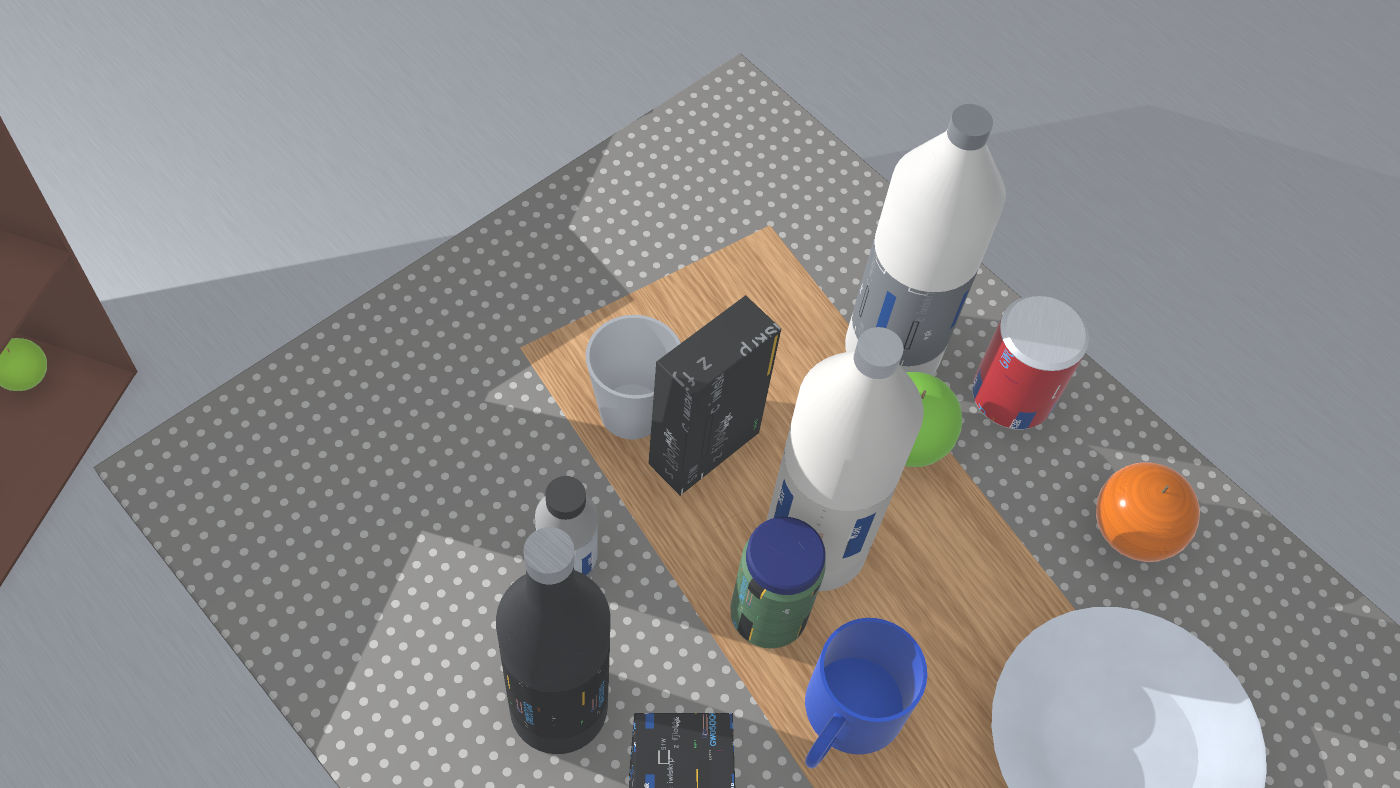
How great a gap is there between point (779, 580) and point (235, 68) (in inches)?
71.89

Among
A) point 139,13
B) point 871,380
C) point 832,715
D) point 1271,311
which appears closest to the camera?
point 871,380

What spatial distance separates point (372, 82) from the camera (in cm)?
249.6

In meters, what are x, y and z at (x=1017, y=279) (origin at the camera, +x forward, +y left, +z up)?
(2.378, -0.526, 0.190)

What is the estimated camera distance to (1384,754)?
1.140 meters

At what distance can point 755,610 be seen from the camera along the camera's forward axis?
42.82 inches

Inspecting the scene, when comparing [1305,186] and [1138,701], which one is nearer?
[1138,701]

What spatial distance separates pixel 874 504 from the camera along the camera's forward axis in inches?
41.14

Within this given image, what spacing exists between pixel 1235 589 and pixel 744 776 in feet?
1.464

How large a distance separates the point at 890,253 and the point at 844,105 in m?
1.469

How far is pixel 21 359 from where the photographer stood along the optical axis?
2096mm

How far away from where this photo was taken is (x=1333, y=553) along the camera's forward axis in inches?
85.20

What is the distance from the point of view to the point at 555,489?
1.068 metres

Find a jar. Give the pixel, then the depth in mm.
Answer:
(777, 582), 1042 mm

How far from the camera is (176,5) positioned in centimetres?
255.4

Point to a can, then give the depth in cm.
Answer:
[1029, 361], 117.3 cm

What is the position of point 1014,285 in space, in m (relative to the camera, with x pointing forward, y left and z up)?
(2.371, -0.519, 0.179)

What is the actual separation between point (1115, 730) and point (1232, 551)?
0.202 m

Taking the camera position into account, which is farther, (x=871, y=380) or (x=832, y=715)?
(x=832, y=715)
